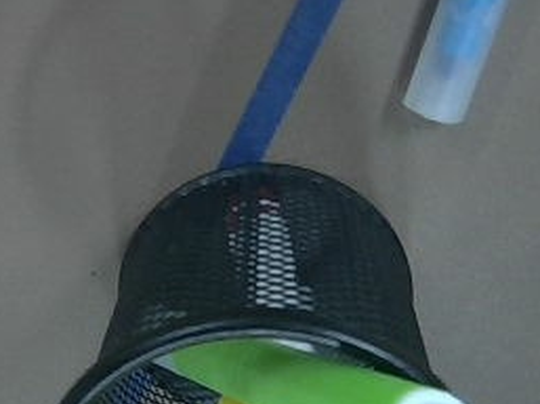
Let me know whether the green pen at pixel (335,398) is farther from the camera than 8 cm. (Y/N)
Y
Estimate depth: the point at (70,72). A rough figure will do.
25 cm
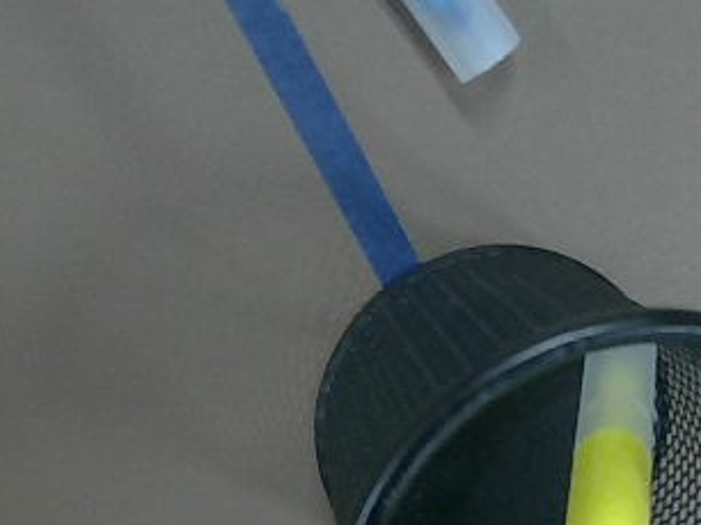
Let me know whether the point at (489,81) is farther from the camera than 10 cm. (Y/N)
Y
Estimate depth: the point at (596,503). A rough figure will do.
17 cm
